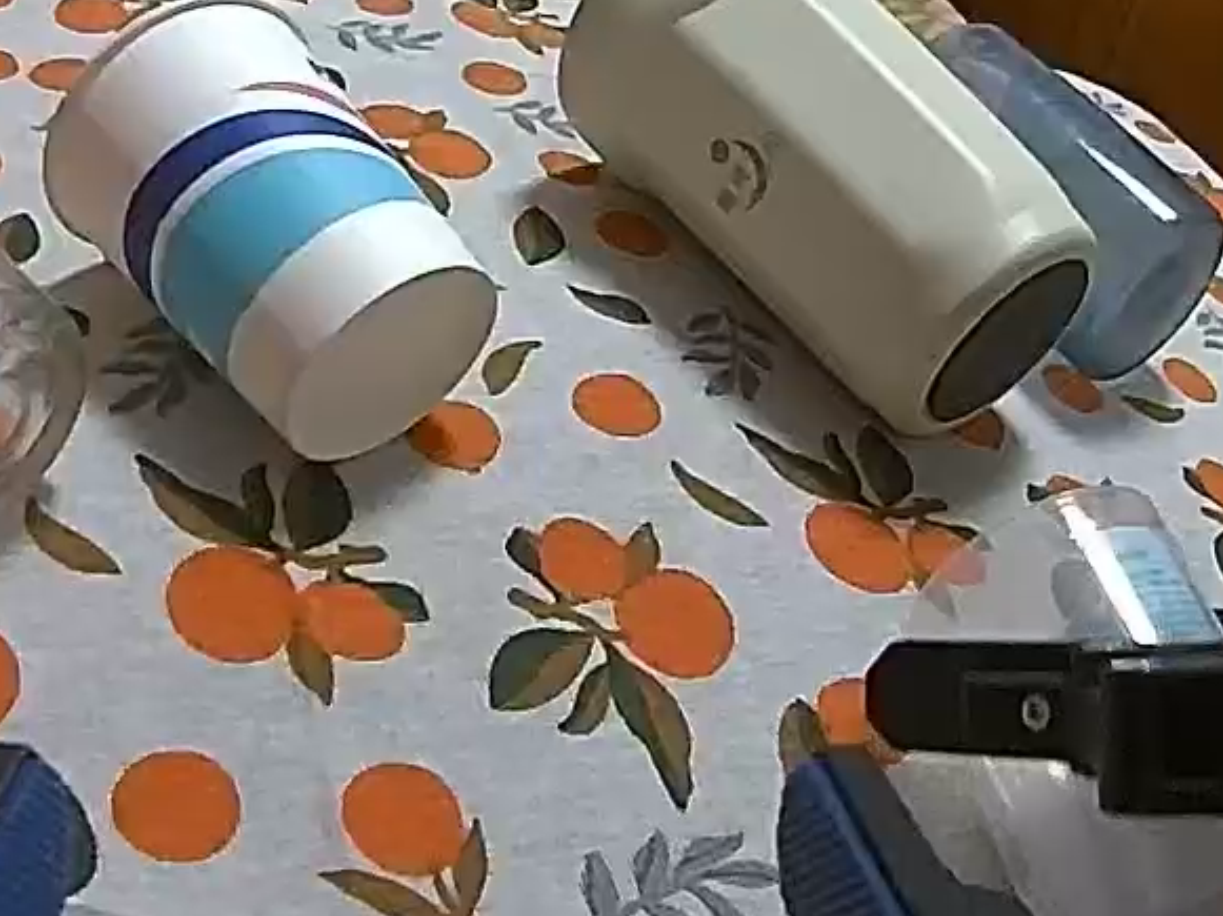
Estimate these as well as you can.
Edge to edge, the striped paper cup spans 0.054 m.
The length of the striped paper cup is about 0.100 m.
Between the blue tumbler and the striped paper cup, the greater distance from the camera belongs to the blue tumbler.
